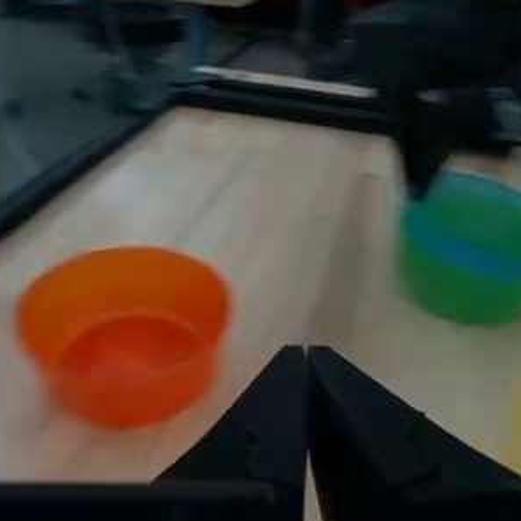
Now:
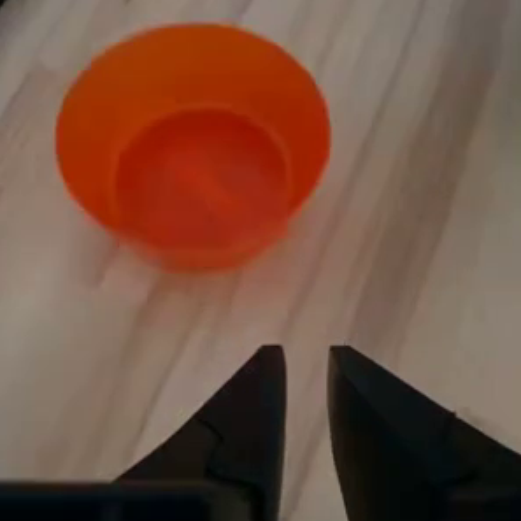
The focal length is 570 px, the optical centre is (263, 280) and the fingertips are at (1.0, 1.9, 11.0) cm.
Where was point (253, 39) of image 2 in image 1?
[179, 257]
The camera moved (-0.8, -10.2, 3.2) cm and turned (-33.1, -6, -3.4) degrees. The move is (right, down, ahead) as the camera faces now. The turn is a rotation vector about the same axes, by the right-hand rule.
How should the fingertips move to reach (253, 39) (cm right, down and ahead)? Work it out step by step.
Match in image 1: (179, 257)
Lens distortion: small
With the camera's turn undone = (179, 257) rotated by (33.1, 6, 3.4) degrees = (242, -127)
Shift in y = -127 - 39 = -166 px
Pixels from centre = -127 - 280 = -407 px
Depth = (focal length * move down - pixels from centre * move ahead) / shift = (570 * (-10.2) - (-407) * 3.2) / (-166) = (-5814 - (-1302.4)) / (-166) = -4511.6 / (-166) = 27.2 cm
Right of the camera = (x - centre x) * depth / focal length = (253 - 263) * 27.2 / 570 = -0.5 cm
Down from the camera = (y - centre y) * depth / focal length = (39 - 280) * 27.2 / 570 = -11.5 cm
Offset = (right, down, depth) - fingertips = (-0.5, -11.5, 27.2) - (1.0, 1.9, 11.0) = (-1.5, -13.4, 16.2) cm
Is that point where the fingertips would close? no
